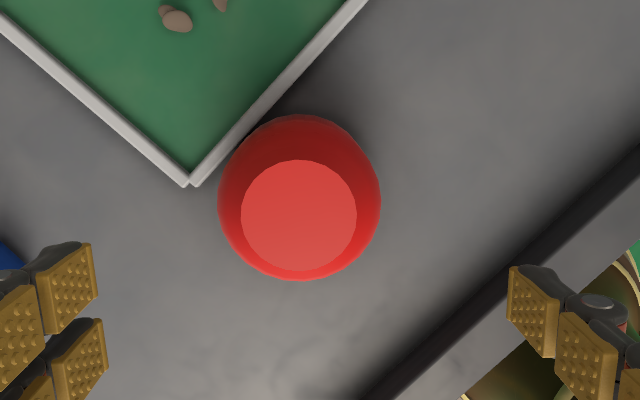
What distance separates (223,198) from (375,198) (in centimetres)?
7.2

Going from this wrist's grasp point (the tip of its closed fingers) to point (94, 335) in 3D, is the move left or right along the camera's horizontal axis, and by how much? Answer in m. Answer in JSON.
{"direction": "left", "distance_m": 0.066}

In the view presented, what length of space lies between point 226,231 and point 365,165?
7.3 cm

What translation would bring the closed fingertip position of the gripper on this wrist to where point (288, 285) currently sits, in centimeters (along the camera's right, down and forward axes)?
(-1.4, 1.9, 13.8)

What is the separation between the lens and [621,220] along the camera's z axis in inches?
10.75

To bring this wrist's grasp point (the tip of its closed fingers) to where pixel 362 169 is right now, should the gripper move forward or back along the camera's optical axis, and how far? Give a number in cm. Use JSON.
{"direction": "forward", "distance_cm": 6.7}

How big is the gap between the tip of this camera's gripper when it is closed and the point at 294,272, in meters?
0.070

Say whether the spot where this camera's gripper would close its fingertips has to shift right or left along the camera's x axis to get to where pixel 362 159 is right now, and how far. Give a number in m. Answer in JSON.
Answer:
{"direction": "right", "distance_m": 0.025}

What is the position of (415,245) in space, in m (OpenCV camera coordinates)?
(0.057, 0.027, 0.300)

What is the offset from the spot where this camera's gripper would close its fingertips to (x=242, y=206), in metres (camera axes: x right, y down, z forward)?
(-0.029, -0.029, 0.058)

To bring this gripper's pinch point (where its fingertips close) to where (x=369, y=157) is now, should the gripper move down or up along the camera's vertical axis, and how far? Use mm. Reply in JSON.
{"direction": "up", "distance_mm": 56}

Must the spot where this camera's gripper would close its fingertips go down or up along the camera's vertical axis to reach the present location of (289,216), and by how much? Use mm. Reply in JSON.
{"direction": "up", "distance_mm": 25}

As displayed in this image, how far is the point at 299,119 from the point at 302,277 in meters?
0.077

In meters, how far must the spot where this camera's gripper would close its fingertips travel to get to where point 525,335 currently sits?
0.069

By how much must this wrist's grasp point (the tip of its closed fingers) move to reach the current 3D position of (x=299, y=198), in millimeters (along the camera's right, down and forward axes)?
(-4, -33, 58)

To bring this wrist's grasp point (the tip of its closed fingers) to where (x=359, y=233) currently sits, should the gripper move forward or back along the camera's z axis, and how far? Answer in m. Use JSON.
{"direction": "forward", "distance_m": 0.067}

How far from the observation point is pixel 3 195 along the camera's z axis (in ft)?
0.935

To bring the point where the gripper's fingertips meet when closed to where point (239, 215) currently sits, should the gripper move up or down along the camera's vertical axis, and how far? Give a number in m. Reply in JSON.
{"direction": "up", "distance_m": 0.025}

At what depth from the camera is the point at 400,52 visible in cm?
27.2

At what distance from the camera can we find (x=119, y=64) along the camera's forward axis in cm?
26.0
